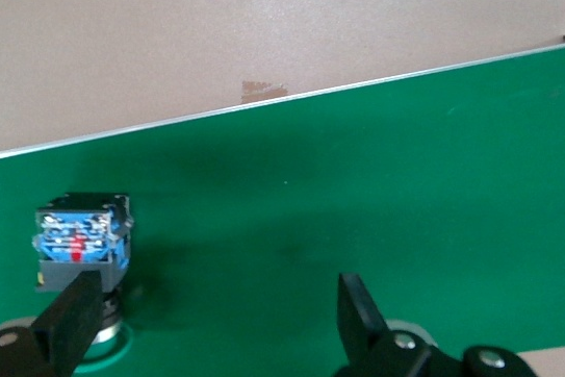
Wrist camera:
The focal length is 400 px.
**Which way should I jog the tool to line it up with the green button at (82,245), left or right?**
Hmm, left.

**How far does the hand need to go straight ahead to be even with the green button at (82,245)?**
Approximately 1.4 cm.

